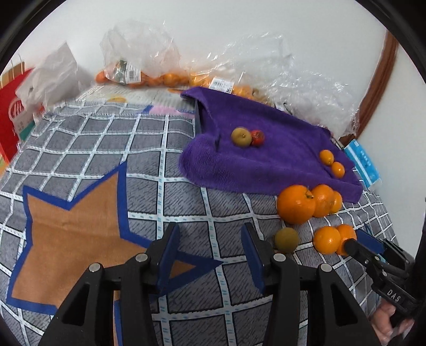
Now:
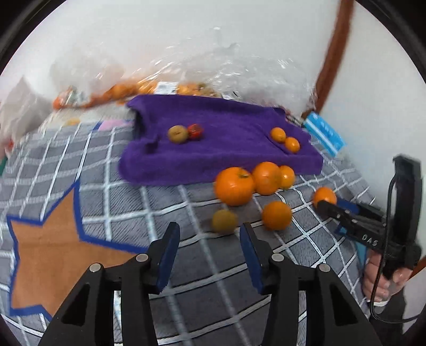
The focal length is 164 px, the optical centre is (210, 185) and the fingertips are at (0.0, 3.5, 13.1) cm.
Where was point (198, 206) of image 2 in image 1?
[260, 220]
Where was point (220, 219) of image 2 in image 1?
[286, 238]
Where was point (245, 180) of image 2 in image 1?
[310, 201]
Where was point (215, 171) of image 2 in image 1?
[276, 184]
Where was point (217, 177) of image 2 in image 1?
[282, 192]
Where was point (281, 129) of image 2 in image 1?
[331, 153]
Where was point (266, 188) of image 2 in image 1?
[321, 211]
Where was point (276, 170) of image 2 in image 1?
[332, 195]
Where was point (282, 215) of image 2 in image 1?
[332, 240]
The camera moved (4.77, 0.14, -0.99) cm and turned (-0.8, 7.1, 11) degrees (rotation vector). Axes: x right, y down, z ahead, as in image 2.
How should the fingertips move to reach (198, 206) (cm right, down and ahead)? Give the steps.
Same point in image 1: (260, 220)
Lens distortion: small
Corrected for the turn = (260, 220) rotated by (0.8, -7.1, -11) degrees = (244, 209)
Disparity in x = 244 − 198 = 46 px
Pixels from centre = 244 − 210 = 34 px
Depth = (focal length × move right − pixels from centre × move ahead) ÷ disparity = (164 × 4.77 − 34 × (-0.99)) ÷ 46 = (782.28 − (-33.66)) ÷ 46 = 815.94 ÷ 46 = 17.7 cm
Right of the camera = (x − centre x) × depth ÷ focal length = (198 − 210) × 17.7 ÷ 164 = -1.3 cm
Down from the camera = (y − centre y) × depth ÷ focal length = (206 − 185) × 17.7 ÷ 164 = 2.3 cm
Offset = (right, down, depth) − fingertips = (-1.3, 2.3, 17.7) − (0.0, 3.5, 13.1) = (-1.3, -1.2, 4.6) cm
Between the fingers? no
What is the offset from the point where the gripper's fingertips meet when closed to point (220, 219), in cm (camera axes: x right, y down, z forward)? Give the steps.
Same point in image 1: (286, 238)
Lens distortion: too large to triangulate
Estimated depth ≈ 14.4 cm
Right of the camera = (x − centre x) × depth ÷ focal length = (220 − 210) × 14.4 ÷ 164 = 0.9 cm
Down from the camera = (y − centre y) × depth ÷ focal length = (219 − 185) × 14.4 ÷ 164 = 3.0 cm
Offset = (right, down, depth) − fingertips = (0.9, 3.0, 14.4) − (0.0, 3.5, 13.1) = (0.9, -0.5, 1.3) cm
Between the fingers? maybe
